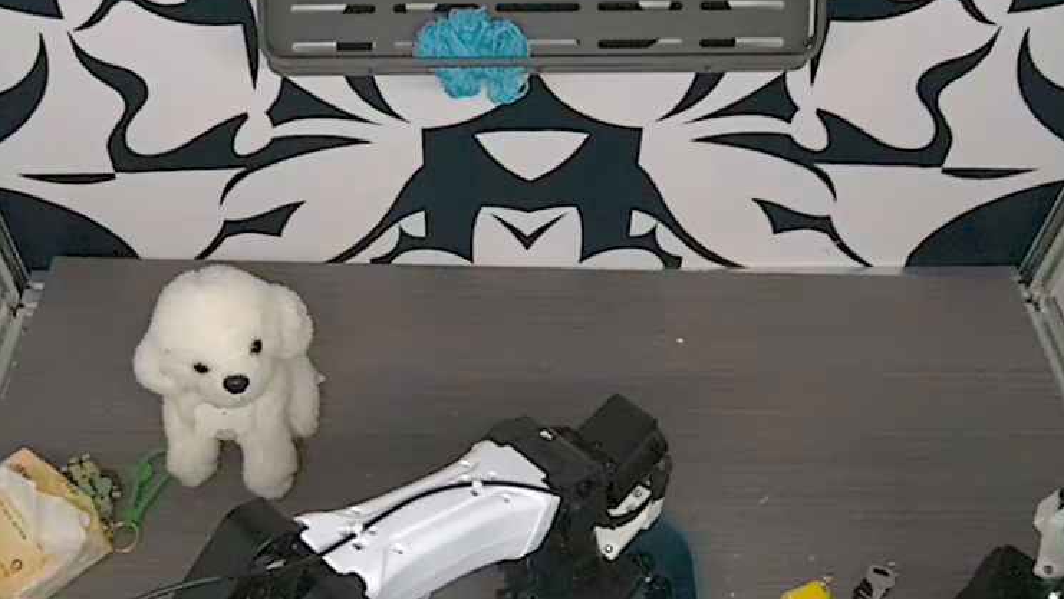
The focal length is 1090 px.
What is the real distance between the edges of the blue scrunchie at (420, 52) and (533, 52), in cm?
9.6
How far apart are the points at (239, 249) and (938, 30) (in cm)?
76.2
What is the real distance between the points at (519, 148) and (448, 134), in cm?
7.8
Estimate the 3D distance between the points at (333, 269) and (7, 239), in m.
0.36
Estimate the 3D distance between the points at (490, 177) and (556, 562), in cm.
51.9
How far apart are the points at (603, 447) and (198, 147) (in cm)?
60.9
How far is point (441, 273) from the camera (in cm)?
123.8
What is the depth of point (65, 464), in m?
1.02
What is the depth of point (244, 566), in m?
0.54
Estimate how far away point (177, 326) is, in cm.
93.4
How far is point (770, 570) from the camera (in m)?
0.99
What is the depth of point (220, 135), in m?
1.12
